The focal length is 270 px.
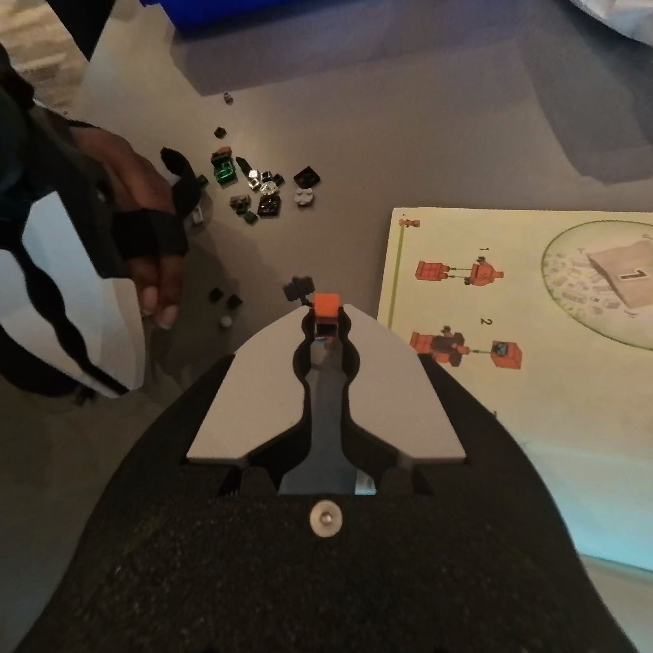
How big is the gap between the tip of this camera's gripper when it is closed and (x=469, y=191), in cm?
14.0

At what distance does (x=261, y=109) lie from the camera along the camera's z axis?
0.26m

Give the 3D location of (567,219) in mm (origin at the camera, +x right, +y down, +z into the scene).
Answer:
(150, -67, 170)

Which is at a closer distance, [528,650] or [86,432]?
[528,650]

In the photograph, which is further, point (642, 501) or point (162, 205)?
point (162, 205)

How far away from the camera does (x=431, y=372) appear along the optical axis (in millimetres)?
88

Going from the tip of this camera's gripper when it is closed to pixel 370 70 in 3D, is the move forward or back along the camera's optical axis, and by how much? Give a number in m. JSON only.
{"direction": "forward", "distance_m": 0.100}

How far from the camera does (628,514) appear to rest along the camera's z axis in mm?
107

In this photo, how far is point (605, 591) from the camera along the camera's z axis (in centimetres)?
11.8

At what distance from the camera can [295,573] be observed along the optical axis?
1.70 inches

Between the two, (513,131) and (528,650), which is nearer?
(528,650)

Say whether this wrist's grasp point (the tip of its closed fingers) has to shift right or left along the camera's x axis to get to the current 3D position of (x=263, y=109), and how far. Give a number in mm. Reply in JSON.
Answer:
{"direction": "left", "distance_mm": 59}

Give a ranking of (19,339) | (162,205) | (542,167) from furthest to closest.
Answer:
(542,167)
(162,205)
(19,339)

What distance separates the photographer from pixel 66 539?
17.6cm

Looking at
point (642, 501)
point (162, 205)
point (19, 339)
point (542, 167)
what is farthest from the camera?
point (542, 167)

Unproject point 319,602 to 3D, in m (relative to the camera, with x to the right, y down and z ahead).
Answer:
(-0.001, 0.041, 0.040)

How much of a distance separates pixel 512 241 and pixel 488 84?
145 millimetres

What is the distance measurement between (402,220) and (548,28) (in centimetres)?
20.6

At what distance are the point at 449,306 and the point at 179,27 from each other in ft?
1.46

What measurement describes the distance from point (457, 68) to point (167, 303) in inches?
11.35

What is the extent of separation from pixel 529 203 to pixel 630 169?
0.06 meters

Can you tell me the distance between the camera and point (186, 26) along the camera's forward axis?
1.043 ft

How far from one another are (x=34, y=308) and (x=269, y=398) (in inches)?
5.19

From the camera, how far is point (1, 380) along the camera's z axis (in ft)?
0.73

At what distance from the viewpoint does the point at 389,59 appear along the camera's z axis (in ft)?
0.80

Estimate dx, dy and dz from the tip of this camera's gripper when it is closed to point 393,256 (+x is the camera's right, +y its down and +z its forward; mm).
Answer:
(44, -38, 38)

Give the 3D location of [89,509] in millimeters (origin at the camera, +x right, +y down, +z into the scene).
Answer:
(-155, 119, 179)
